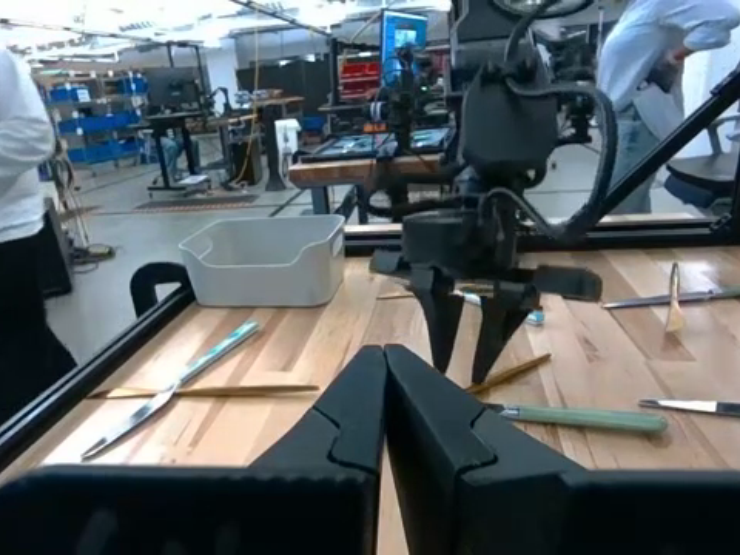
- left or right from the fingertips to the green-handled knife located at (625, 421): Right
- the green-handled knife located at (625, 421) ahead of fingertips along the approach axis: 0.195 metres
- Vertical direction from the tool axis to the green-handled knife located at (625, 421) in wrist view: Down
